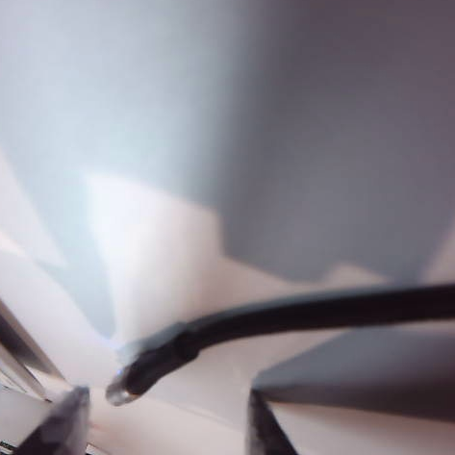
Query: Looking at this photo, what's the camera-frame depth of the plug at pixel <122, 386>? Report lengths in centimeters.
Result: 9.9
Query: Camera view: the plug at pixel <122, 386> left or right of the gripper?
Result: left
